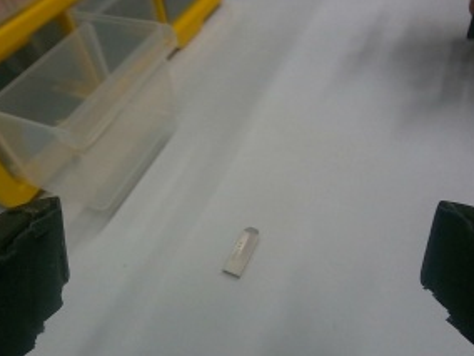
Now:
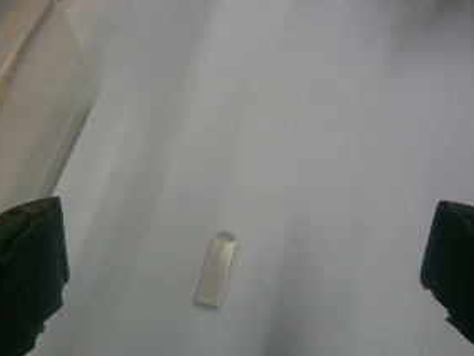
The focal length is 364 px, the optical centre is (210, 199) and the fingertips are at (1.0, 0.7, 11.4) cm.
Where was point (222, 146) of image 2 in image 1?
[262, 171]
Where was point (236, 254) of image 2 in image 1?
[258, 244]
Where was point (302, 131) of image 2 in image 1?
[324, 166]
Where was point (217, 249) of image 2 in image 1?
[244, 238]
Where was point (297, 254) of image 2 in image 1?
[305, 250]
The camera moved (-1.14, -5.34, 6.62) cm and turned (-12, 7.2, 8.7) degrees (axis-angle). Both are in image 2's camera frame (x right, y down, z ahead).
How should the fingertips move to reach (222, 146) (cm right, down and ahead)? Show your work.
Same point in image 1: (262, 171)
Lens distortion: small
Without the rotation = (262, 171) rotated by (12, -7.2, -8.7) degrees = (206, 88)
Shift in y = 88 - 146 = -58 px
Pixels from centre = 88 - 199 = -111 px
Depth = (focal length * move down - pixels from centre * move ahead) / shift = (364 * (-5.34) - (-111) * 6.62) / (-58) = (-1943.76 - (-734.82)) / (-58) = -1208.94 / (-58) = 20.8 cm
Right of the camera = (x - centre x) * depth / focal length = (222 - 210) * 20.8 / 364 = 0.7 cm
Down from the camera = (y - centre y) * depth / focal length = (146 - 199) * 20.8 / 364 = -3.0 cm
Offset = (right, down, depth) - fingertips = (0.7, -3.0, 20.8) - (1.0, 0.7, 11.4) = (-0.3, -3.7, 9.4) cm
Between the fingers? no
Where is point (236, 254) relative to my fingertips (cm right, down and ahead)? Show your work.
Same point in image 1: (258, 244)
Lens distortion: small
Without the rotation = (258, 244) rotated by (12, -7.2, -8.7) degrees = (212, 163)
Shift in y = 163 - 254 = -91 px
Pixels from centre = 163 - 199 = -36 px
Depth = (focal length * move down - pixels from centre * move ahead) / shift = (364 * (-5.34) - (-36) * 6.62) / (-91) = (-1943.76 - (-238.32)) / (-91) = -1705.44 / (-91) = 18.7 cm
Right of the camera = (x - centre x) * depth / focal length = (236 - 210) * 18.7 / 364 = 1.3 cm
Down from the camera = (y - centre y) * depth / focal length = (254 - 199) * 18.7 / 364 = 2.8 cm
Offset = (right, down, depth) - fingertips = (1.3, 2.8, 18.7) - (1.0, 0.7, 11.4) = (0.3, 2.1, 7.3) cm
Between the fingers? no
